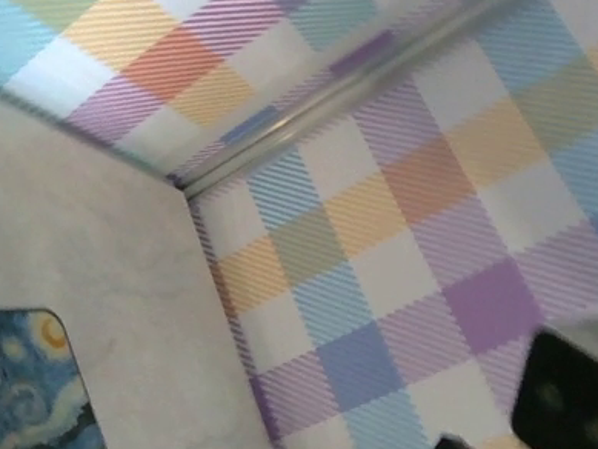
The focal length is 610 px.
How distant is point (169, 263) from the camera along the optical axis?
0.71m

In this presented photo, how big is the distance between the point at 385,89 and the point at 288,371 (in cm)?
39.4

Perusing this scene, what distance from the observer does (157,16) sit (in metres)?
0.61

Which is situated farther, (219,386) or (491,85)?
(491,85)

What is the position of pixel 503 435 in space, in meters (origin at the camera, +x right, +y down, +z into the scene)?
(0.226, 0.235, 0.678)

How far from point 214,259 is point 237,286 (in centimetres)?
5.7

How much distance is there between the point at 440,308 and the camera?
73.8cm

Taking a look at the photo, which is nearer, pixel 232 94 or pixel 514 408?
pixel 514 408

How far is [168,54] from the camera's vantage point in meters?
0.66

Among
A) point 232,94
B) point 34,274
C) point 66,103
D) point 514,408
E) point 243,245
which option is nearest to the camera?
point 514,408

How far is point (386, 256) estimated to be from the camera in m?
0.78

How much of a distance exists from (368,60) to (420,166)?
0.513ft

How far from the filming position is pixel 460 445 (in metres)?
0.21

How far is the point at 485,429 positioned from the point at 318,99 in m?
0.47

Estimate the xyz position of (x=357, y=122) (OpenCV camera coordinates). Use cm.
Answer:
(7.7, -13.6, 83.5)

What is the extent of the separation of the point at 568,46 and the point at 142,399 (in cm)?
62.4

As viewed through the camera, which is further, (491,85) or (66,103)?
(491,85)

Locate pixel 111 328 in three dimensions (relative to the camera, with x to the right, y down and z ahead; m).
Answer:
(-0.175, 0.097, 0.546)

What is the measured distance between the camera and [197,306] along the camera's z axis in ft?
2.36

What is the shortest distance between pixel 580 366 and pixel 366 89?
68.4 centimetres

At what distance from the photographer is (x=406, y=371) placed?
734 mm

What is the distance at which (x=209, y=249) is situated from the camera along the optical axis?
2.874 feet

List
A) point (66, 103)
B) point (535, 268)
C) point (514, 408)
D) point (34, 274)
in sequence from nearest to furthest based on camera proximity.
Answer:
point (514, 408) < point (34, 274) < point (66, 103) < point (535, 268)
